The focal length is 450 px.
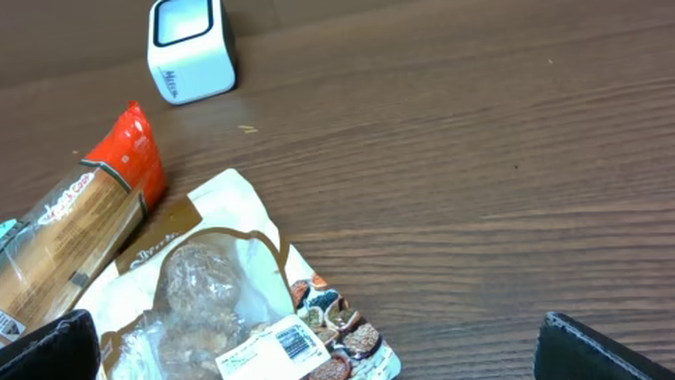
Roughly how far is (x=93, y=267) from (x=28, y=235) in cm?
4.8

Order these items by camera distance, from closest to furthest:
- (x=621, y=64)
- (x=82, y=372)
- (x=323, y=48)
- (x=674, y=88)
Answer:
(x=82, y=372), (x=674, y=88), (x=621, y=64), (x=323, y=48)

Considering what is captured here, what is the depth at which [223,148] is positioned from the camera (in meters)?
0.426

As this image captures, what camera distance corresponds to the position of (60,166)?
47.8 centimetres

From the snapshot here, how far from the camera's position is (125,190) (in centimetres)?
34.6

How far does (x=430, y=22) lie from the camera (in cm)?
50.8

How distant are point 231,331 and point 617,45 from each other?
0.391 metres

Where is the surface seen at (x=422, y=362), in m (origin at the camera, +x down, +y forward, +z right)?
(0.090, 0.242, 0.044)

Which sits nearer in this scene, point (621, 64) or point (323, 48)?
point (621, 64)

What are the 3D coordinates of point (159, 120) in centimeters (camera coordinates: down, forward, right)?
(-7.9, 49.9, -20.2)

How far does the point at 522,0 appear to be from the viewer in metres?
0.492

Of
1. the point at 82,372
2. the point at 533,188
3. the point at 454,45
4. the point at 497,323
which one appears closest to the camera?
the point at 82,372

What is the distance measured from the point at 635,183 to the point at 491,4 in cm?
29.5

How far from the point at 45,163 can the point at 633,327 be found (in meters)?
0.552

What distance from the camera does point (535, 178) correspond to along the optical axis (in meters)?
0.311

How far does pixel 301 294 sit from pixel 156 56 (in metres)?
0.348

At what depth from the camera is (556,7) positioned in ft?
1.525

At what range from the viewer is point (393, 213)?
0.319 m

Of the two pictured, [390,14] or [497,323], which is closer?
[497,323]

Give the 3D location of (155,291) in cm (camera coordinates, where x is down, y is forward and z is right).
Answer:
(6.3, 27.8, -11.4)

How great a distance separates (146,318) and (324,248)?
0.392ft

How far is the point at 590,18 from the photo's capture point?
0.434 m

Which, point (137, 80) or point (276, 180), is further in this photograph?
point (137, 80)
